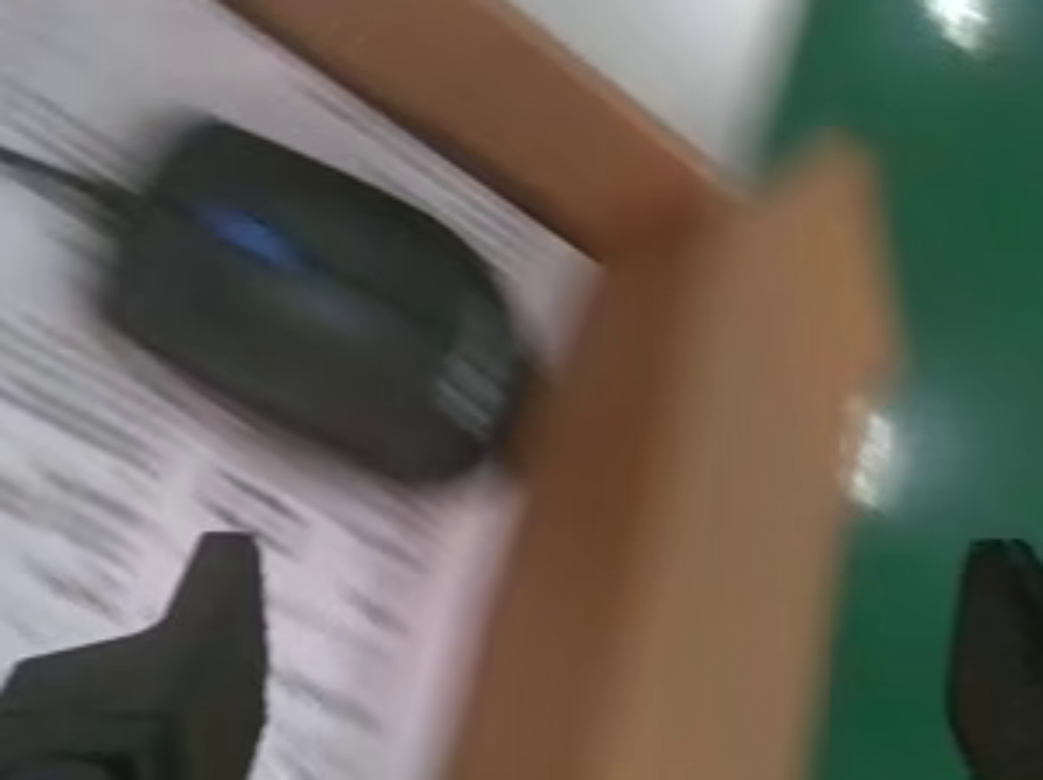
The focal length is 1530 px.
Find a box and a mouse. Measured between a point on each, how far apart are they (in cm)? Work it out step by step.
Box: pixel (568, 718), depth ≈ 29.6 cm
Mouse: pixel (299, 288), depth ≈ 28.4 cm
Difference in the image plane ≈ 9.6 cm
Depth difference = 29.6 - 28.4 = 1.2 cm
Straight-line distance = √(difference in the image plane² + depth difference²) = √(9.6² + 1.2²) = 9.7 cm
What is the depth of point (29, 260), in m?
0.285
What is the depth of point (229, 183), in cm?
28.0
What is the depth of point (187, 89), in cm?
30.7
